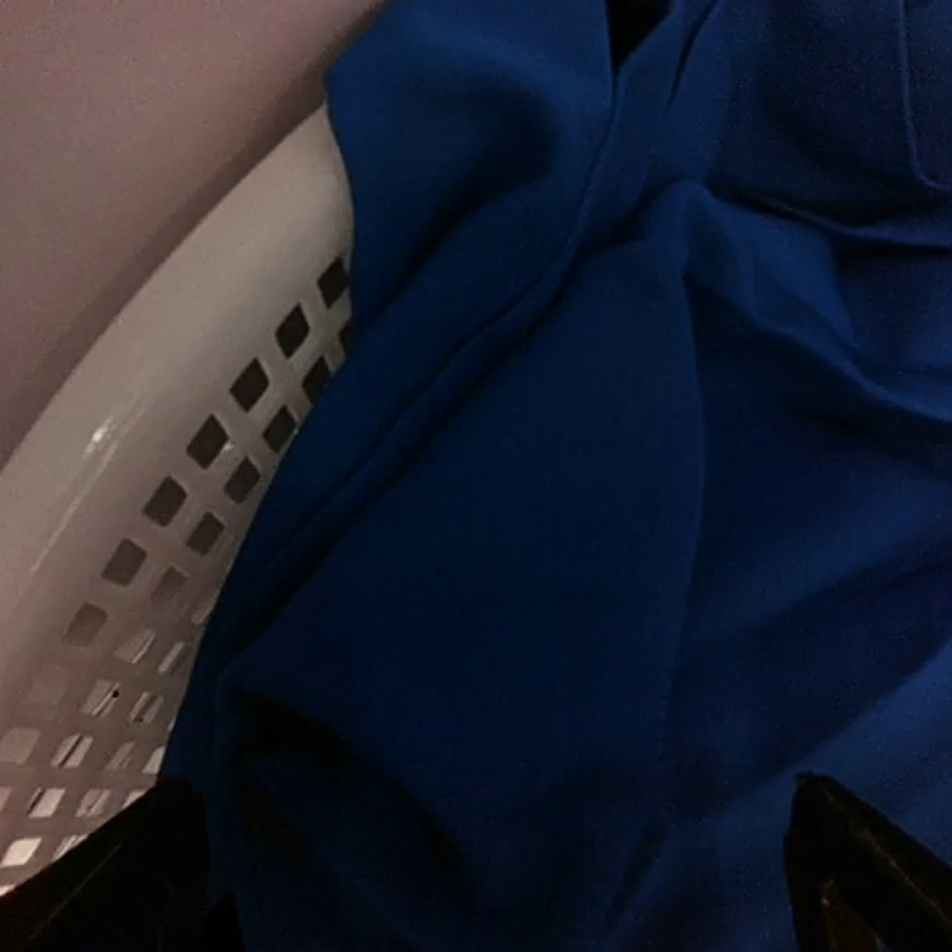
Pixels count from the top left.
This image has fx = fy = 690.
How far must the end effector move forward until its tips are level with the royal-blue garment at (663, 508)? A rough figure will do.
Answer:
Looks like 4 centimeters.
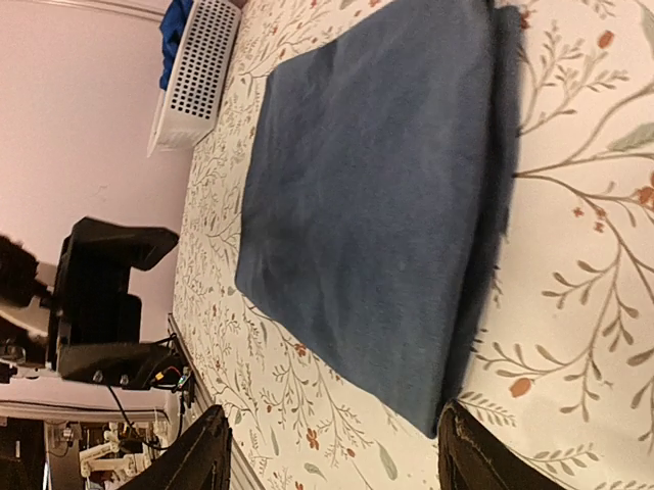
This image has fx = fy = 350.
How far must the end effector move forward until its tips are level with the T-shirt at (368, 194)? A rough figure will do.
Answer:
Looks like 12 centimeters.
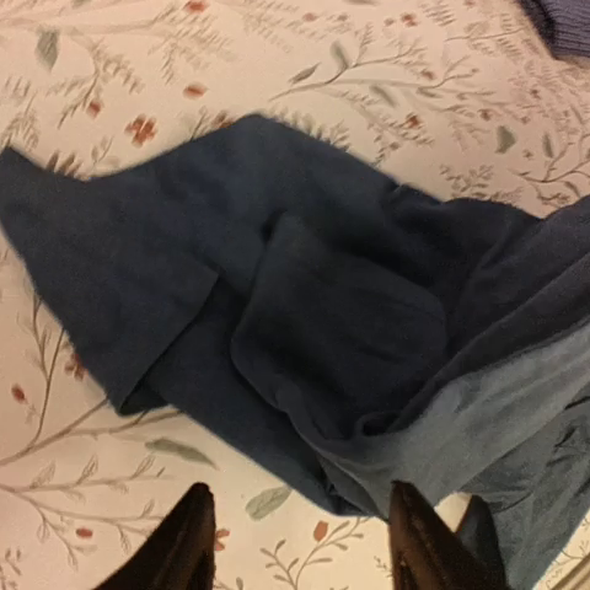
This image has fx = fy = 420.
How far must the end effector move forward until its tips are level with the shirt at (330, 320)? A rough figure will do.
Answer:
Looks like 11 centimeters.
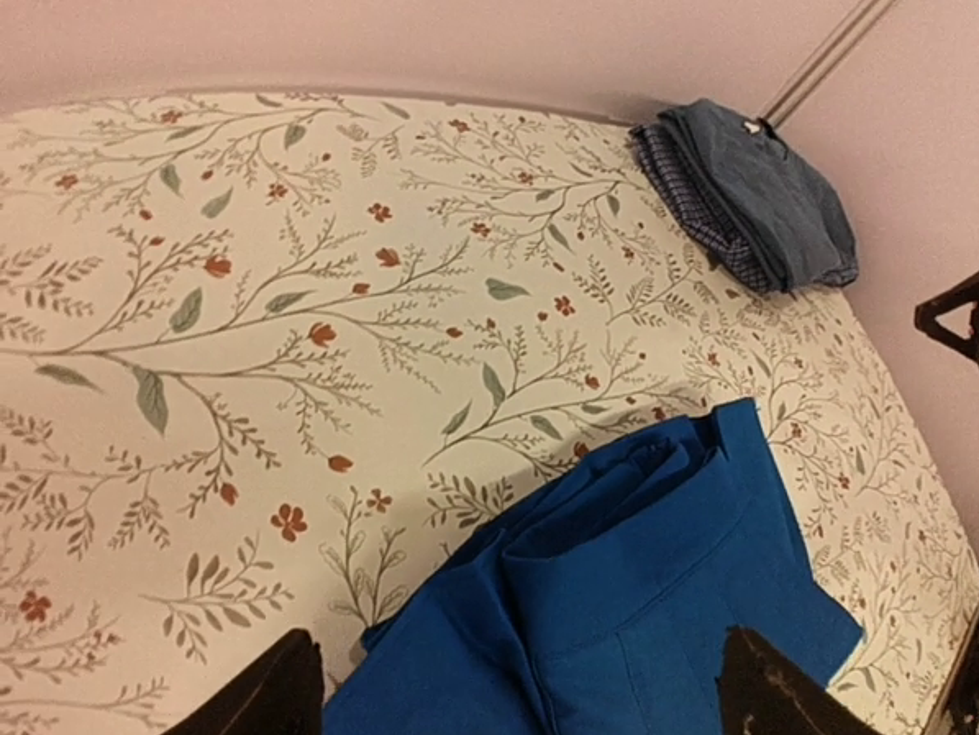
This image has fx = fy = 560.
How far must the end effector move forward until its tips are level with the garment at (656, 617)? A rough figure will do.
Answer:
Looks like 10 centimeters.
